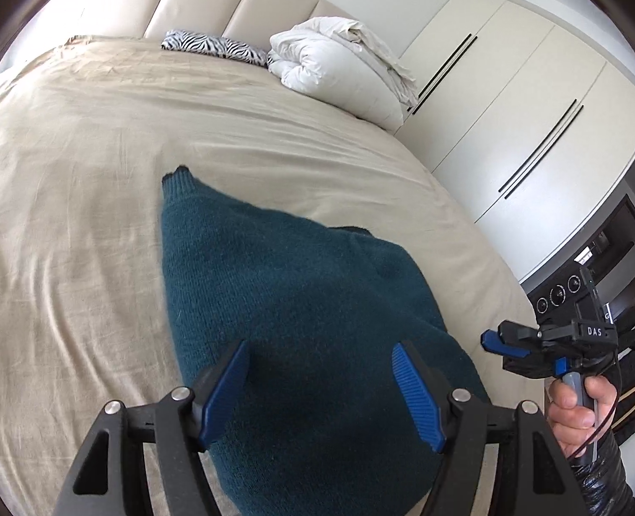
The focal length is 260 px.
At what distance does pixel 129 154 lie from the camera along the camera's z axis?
213 mm

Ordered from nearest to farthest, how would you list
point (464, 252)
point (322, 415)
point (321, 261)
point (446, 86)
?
1. point (322, 415)
2. point (321, 261)
3. point (464, 252)
4. point (446, 86)

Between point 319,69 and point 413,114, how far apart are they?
52.95 inches

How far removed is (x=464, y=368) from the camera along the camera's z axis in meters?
0.21

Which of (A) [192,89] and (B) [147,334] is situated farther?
(A) [192,89]

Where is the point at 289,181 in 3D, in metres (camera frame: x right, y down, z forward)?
(-0.037, -0.101, 0.330)

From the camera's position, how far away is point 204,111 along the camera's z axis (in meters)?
0.37

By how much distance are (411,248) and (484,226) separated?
1.45 m

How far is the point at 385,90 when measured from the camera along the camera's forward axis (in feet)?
3.14

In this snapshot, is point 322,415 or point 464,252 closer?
point 322,415

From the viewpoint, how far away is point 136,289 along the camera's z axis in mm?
147

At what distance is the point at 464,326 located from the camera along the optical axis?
0.32m

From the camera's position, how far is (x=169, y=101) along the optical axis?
0.35 meters

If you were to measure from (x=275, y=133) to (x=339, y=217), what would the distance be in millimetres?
229

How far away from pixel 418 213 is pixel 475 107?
1.60 m

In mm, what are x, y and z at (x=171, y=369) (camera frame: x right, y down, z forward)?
(-93, 69, 133)

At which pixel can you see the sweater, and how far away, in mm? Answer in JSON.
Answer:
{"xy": [303, 329], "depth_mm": 150}

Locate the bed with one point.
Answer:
(89, 186)

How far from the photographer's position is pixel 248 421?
0.340 feet
